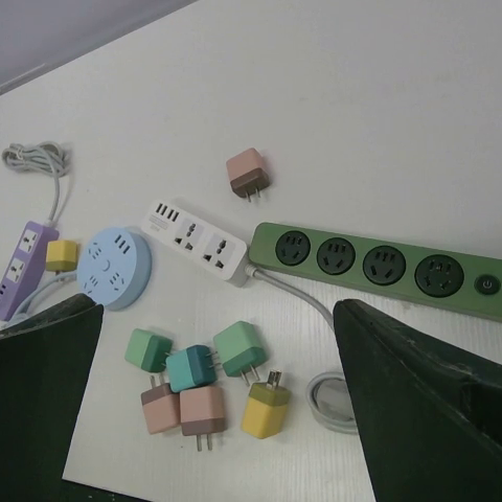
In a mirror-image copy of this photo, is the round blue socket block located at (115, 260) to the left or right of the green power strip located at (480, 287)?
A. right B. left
A
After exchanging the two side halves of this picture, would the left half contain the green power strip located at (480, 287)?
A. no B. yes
B
